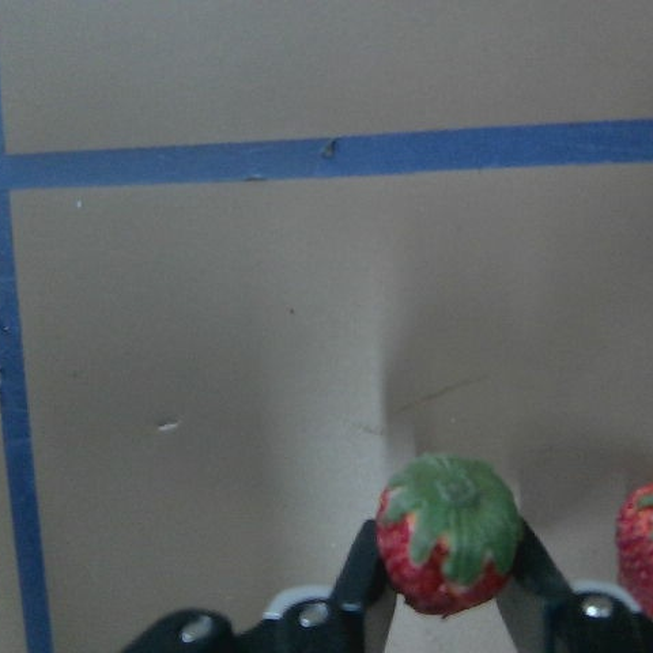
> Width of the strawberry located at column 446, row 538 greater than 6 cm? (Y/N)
N
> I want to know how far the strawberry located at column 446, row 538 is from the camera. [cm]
12.7 cm
